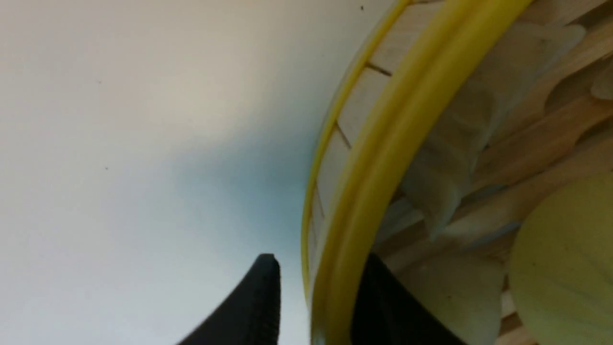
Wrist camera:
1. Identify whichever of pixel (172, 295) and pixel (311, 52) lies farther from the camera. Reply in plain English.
Comparing pixel (311, 52) and pixel (172, 295), the more distant object is pixel (172, 295).
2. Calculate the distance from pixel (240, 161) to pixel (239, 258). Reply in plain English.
Between pixel (240, 161) and pixel (239, 258), the distance is 3.3 cm.
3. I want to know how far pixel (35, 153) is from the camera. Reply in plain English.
The distance between the lens and pixel (35, 153) is 12.9 cm.
